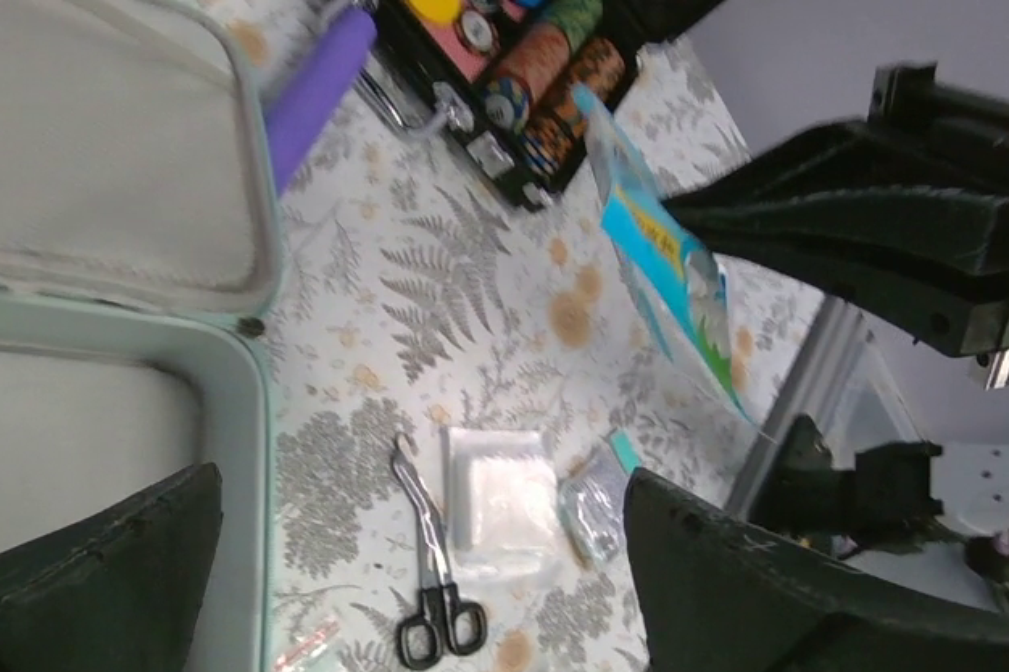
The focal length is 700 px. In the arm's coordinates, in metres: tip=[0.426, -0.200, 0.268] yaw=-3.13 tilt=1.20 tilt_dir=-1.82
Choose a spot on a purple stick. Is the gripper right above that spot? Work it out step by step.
Purple stick: at (315, 89)
Where the gripper would land: (157, 530)
Offset right in the image ≈ 0.055 m
Offset up in the image ≈ 0.252 m
Image right, in the arm's axes = (cos(yaw), sin(yaw)) = (cos(-3.13), sin(-3.13)) = (-1.000, -0.012)
Image up, in the arm's axes = (-sin(yaw), cos(yaw)) = (0.012, -1.000)
Move = offset right · image right + offset up · image up = 0.055 · (-1.000, -0.012) + 0.252 · (0.012, -1.000) = (-0.052, -0.253) m
Target = tip + move = (0.426, -0.200) + (-0.052, -0.253) = (0.374, -0.453) m
Length of the move = √((-0.052)² + (-0.253)²) = 0.258 m
Lined up (within 0.02 m)? 0.258 ≥ 0.02, so no
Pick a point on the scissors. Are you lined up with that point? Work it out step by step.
Scissors: at (448, 611)
Where the gripper would land: (157, 530)
Offset right in the image ≈ 0.184 m
Offset up in the image ≈ -0.044 m
Image right, in the arm's axes = (cos(yaw), sin(yaw)) = (cos(-3.13), sin(-3.13)) = (-1.000, -0.012)
Image up, in the arm's axes = (-sin(yaw), cos(yaw)) = (0.012, -1.000)
Move = offset right · image right + offset up · image up = 0.184 · (-1.000, -0.012) + (-0.044) · (0.012, -1.000) = (-0.185, 0.042) m
Target = tip + move = (0.426, -0.200) + (-0.185, 0.042) = (0.241, -0.158) m
Length of the move = √((-0.185)² + 0.042²) = 0.190 m
Lined up (within 0.02 m)? 0.190 ≥ 0.02, so no
